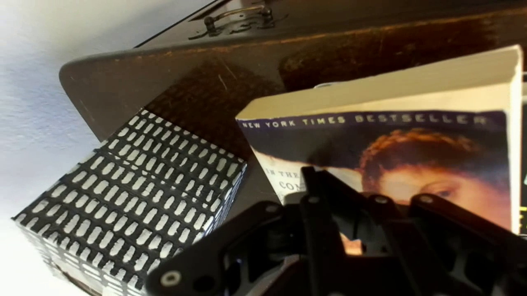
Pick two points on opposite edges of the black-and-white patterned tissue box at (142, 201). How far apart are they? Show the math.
True span ~ 17.1 cm
Endpoints: (56, 274), (211, 143)
Span in the image = sqrt((211 - 56)**2 + (274 - 143)**2) = 203 px
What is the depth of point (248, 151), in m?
0.270
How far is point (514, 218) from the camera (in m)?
0.130
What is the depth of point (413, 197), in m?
0.126
